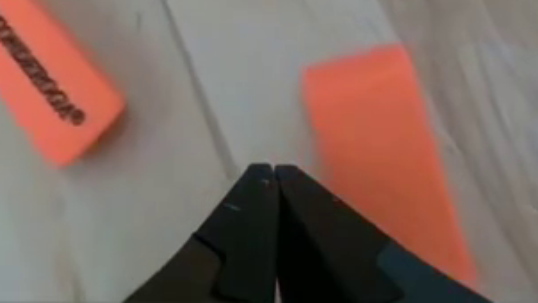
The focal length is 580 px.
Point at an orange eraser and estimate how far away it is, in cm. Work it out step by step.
Pixel: (63, 98)
Opposite edges: (0, 96), (70, 36)
Size in the image = sqrt((70 - 0)^2 + (96 - 36)^2) = 92 px
Real size ≈ 2.2 cm
Depth = focal length * real size / size in the image = 580 * 2.2 / 92 = 13.9 cm
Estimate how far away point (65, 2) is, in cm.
14.9
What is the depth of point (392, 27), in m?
0.124
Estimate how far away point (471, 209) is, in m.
0.113
